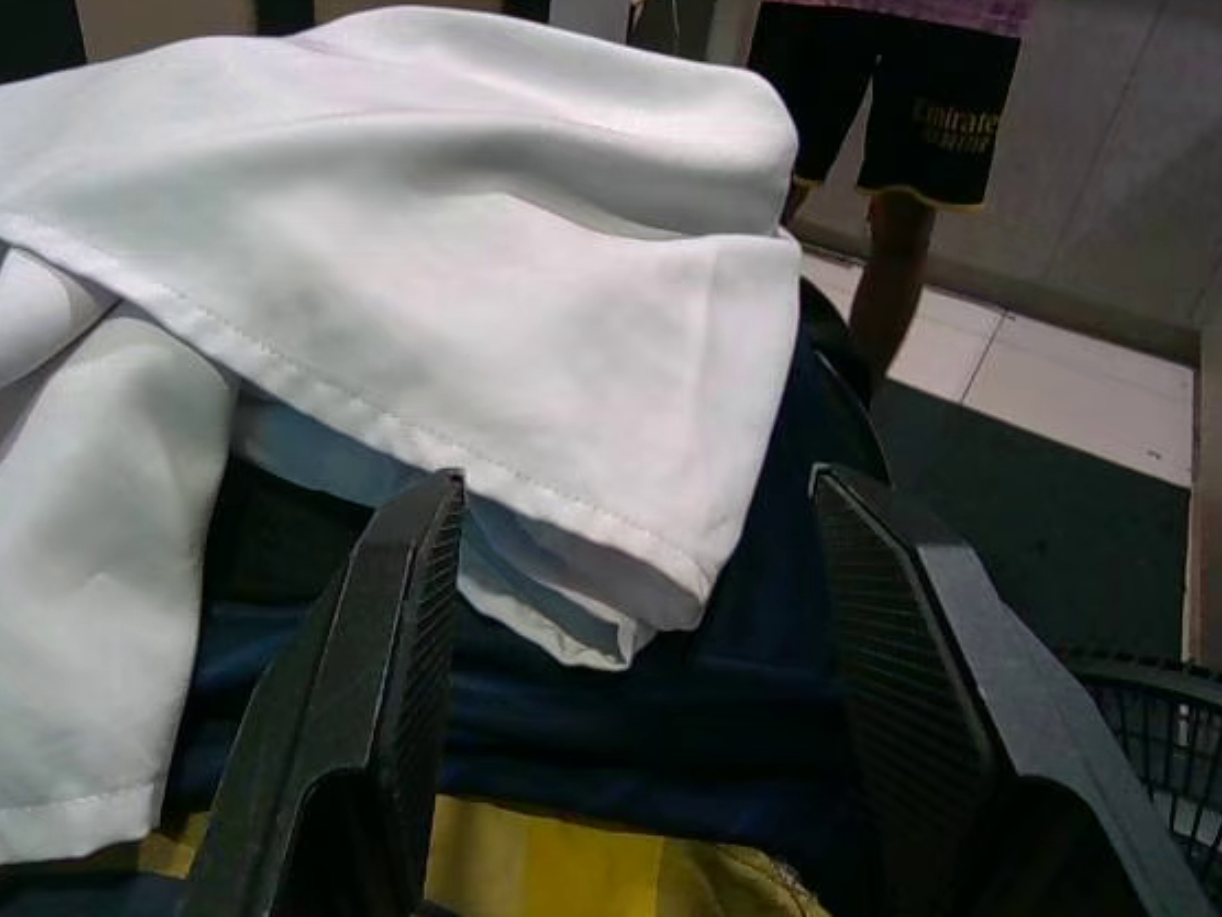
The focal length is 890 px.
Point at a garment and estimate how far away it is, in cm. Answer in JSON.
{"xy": [948, 130], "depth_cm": 103.0}
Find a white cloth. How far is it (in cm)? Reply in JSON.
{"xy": [480, 240], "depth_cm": 19.7}
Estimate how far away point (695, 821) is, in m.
0.167
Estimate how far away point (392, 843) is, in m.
0.072
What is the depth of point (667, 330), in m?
0.191
